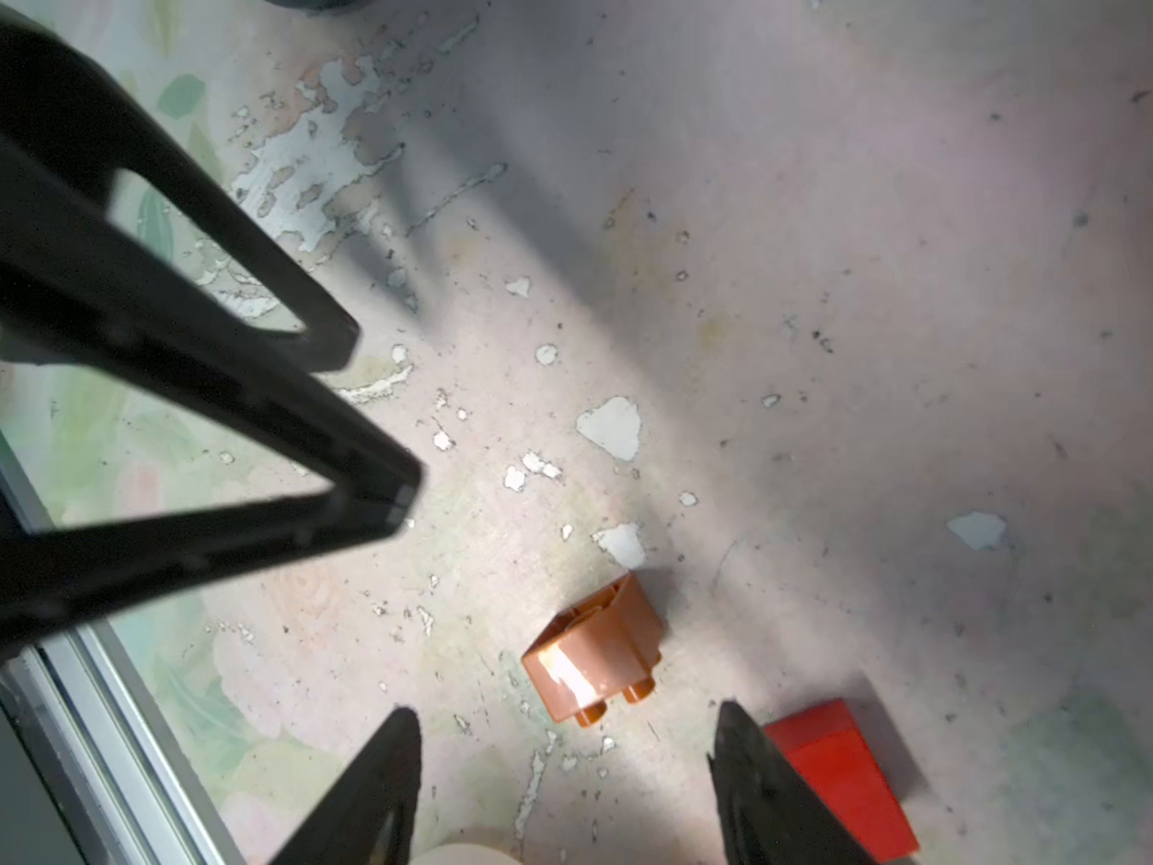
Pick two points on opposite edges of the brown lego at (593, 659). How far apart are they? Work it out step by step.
Real size ≈ 4.1 cm
Edges: (538, 692), (660, 621)
Size in the image = √((660 - 538)² + (692 - 621)²) = 141 px
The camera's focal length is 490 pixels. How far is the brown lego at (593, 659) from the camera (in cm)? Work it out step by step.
Distance = focal length × real size / size in the image = 490 × 4.1 / 141 = 14.2 cm
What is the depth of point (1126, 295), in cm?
11.7
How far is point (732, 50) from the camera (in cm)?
14.2
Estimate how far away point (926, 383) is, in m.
0.131
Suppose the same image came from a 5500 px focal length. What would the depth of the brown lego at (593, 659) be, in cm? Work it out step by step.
Distance = focal length × real size / size in the image = 5500 × 4.1 / 141 = 159.9 cm
